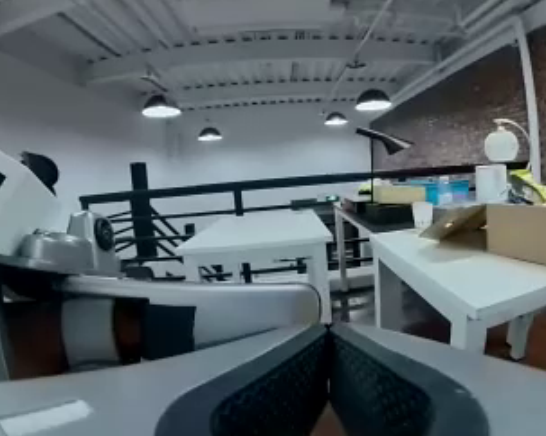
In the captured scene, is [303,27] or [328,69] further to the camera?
[328,69]

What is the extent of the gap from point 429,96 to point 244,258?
426.1 cm

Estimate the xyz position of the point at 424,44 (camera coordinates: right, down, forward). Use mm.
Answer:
(2174, -2617, 3129)

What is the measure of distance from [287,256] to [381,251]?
0.348 metres

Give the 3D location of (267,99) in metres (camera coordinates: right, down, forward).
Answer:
(-0.153, -2.192, 4.803)

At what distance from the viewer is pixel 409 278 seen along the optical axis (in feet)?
2.016

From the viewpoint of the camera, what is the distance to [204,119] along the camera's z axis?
4876mm

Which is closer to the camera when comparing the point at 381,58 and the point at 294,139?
the point at 381,58

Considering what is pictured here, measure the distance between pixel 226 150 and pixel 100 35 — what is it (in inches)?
107.39

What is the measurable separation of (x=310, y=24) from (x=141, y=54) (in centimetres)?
245.4

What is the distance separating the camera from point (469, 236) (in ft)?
2.303

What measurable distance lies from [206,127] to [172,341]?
5235 millimetres

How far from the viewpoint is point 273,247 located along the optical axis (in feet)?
3.290

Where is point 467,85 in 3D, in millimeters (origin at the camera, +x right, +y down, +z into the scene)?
(2498, -1741, 2695)

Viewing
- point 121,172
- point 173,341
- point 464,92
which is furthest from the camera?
point 121,172

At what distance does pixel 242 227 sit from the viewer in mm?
1358

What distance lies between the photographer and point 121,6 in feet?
7.456

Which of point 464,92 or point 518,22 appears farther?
point 464,92

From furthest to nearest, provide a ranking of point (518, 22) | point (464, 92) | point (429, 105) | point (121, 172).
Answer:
point (121, 172) > point (429, 105) > point (464, 92) > point (518, 22)

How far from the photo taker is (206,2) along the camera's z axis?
6.484ft

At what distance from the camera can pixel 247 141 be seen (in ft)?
16.026

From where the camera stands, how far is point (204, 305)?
0.102 meters

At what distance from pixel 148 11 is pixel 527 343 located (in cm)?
425.8
